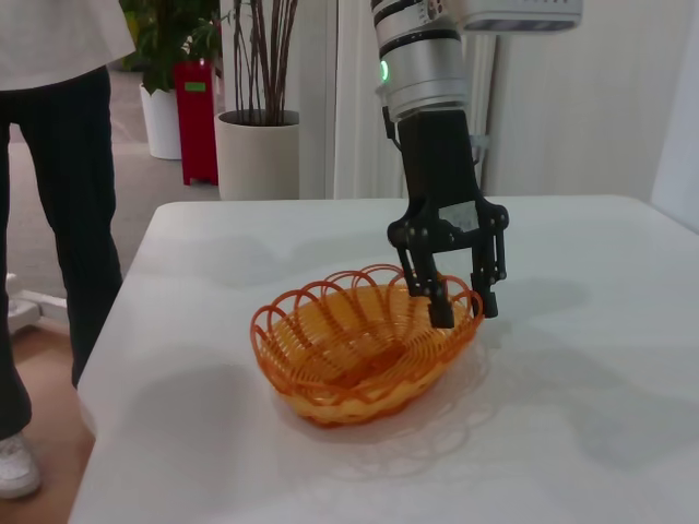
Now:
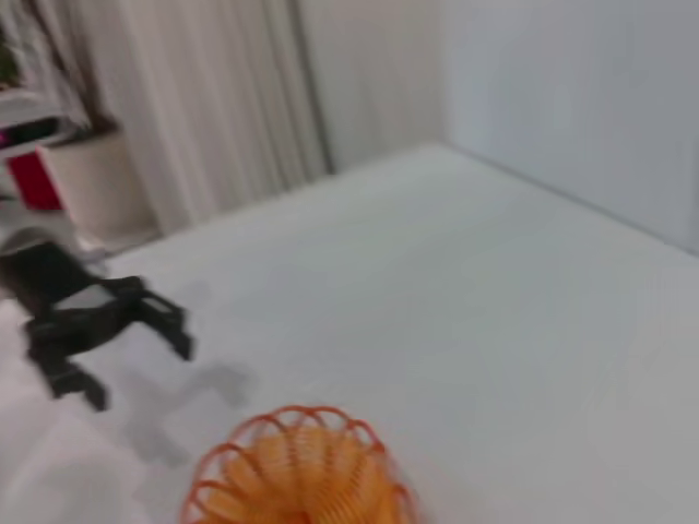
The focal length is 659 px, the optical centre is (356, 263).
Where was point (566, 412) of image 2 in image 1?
out of view
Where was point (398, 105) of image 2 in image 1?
[579, 168]
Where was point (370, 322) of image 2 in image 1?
[536, 323]
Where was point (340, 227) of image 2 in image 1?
[513, 236]
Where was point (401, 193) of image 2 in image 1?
[585, 226]
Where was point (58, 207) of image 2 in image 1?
[208, 184]
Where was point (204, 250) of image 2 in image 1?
[368, 216]
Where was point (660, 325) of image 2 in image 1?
out of view
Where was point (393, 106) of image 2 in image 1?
[573, 169]
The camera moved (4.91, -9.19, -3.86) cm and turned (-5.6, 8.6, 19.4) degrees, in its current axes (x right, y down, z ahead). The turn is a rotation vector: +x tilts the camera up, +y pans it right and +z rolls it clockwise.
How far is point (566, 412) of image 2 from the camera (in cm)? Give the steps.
In image 1: out of view, so can't triangulate
Depth ≈ 44.0 cm
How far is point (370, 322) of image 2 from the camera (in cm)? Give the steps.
In image 1: (536, 323)
Lens distortion: small
Without the rotation = (536, 323) rotated by (5.6, -8.6, -19.4) degrees = (434, 214)
Disparity in y = 214 − 322 = -108 px
Pixels from centre = 214 − 263 = -49 px
Depth = (focal length × move down − pixels from centre × move ahead) ÷ disparity = (659 × (-9.19) − (-49) × (-3.86)) ÷ (-108) = (-6056.21 − 189.14) ÷ (-108) = -6245.35 ÷ (-108) = 57.8 cm
